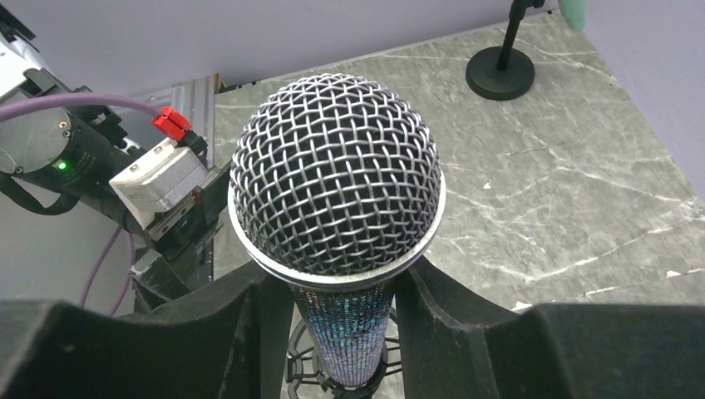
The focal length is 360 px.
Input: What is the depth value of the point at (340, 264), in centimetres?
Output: Maybe 7.8cm.
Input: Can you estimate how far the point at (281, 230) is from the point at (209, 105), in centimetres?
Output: Just about 70.2cm.
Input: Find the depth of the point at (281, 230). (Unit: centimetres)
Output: 7.8cm.
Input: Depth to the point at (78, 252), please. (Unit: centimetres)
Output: About 59.0cm from the camera.
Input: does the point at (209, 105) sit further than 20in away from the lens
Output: yep
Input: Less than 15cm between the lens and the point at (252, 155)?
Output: yep
